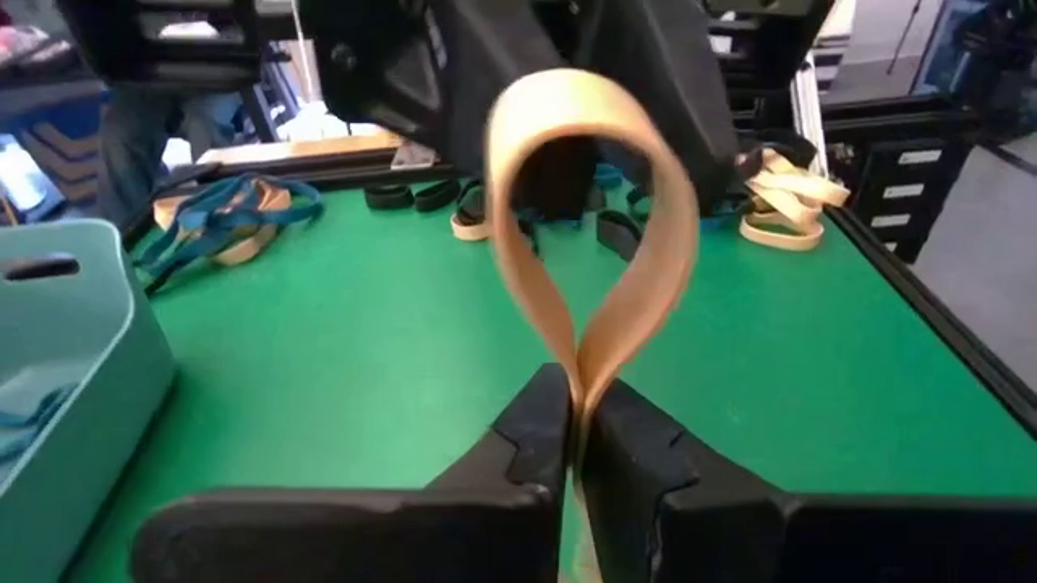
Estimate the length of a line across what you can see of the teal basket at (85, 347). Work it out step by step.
Physical size ≈ 20.1 cm
Edge pixels: (86, 221), (86, 528)
Apparent size = 528 − 221 = 307 px
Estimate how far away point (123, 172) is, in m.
2.191
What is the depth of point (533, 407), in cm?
8.0
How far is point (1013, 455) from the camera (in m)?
0.293
